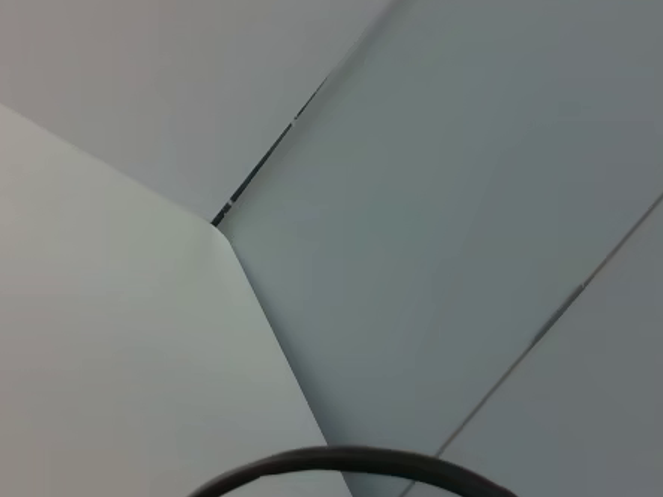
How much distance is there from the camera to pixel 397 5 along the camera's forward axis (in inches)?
32.34

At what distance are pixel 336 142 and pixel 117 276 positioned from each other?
25.5cm

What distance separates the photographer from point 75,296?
1.845 feet

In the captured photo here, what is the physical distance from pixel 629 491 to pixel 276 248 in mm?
414

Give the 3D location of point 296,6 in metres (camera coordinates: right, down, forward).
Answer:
(-0.031, -0.212, 0.793)

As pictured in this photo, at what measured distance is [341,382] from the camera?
0.662m

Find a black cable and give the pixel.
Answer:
(339,458)

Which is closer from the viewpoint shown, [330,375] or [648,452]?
[648,452]

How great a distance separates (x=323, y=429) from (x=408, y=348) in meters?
0.090

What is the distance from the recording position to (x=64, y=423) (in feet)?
1.468

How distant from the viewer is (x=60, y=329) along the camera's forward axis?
0.518 metres

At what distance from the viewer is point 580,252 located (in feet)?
1.804

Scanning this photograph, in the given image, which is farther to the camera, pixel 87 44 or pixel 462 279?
pixel 87 44

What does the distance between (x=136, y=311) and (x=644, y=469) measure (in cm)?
32.9

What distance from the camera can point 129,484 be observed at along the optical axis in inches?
17.31

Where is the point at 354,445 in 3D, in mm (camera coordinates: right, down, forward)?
(15, 125, 576)

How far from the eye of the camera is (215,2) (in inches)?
30.22

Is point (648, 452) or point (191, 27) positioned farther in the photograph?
point (191, 27)
